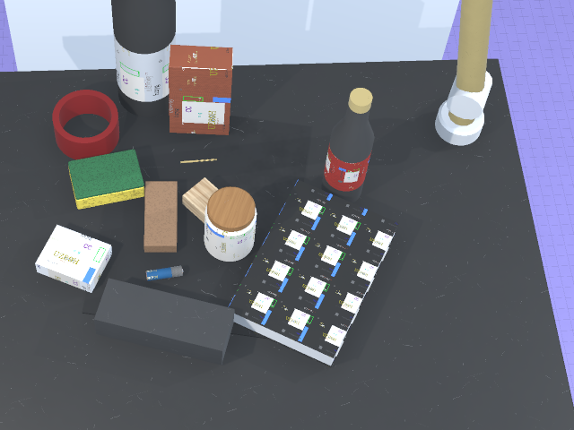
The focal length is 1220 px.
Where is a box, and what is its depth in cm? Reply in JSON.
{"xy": [200, 89], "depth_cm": 174.0}
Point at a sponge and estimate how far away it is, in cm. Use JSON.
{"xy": [106, 178], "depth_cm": 174.8}
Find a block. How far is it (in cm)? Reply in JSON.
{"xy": [164, 321], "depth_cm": 162.9}
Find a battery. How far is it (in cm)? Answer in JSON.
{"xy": [164, 273], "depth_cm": 170.2}
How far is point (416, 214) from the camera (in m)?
1.799
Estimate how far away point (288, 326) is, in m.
1.654
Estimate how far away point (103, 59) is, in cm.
228.3
